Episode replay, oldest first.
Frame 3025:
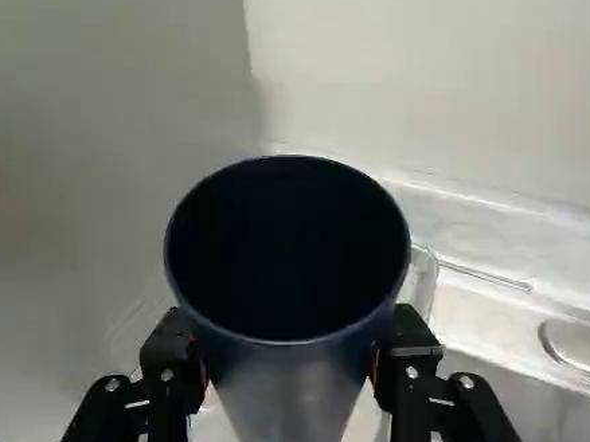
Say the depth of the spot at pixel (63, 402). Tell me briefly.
About 22.3 cm from the camera.
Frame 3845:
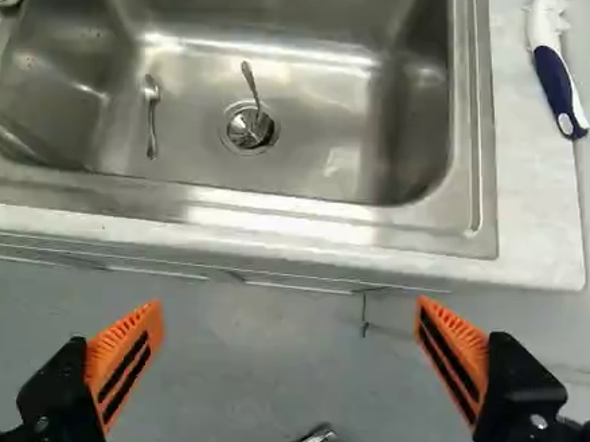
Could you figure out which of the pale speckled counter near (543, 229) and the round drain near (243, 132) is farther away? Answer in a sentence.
It's the round drain.
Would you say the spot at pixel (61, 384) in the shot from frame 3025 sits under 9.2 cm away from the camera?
no
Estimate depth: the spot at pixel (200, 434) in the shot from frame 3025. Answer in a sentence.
The camera is 27.3 cm from the spot at pixel (200, 434) in the shot from frame 3025.
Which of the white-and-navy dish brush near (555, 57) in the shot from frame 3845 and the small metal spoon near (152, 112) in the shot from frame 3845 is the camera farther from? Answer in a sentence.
The small metal spoon is further.
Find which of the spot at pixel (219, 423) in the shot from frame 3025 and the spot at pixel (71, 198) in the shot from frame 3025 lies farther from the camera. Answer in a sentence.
The spot at pixel (219, 423) in the shot from frame 3025 is deeper.
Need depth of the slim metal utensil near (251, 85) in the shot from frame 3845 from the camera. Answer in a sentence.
The camera is 60.2 cm from the slim metal utensil near (251, 85) in the shot from frame 3845.
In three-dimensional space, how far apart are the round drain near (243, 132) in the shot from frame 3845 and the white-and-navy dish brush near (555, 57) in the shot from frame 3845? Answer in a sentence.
I'd say 44.8 cm.
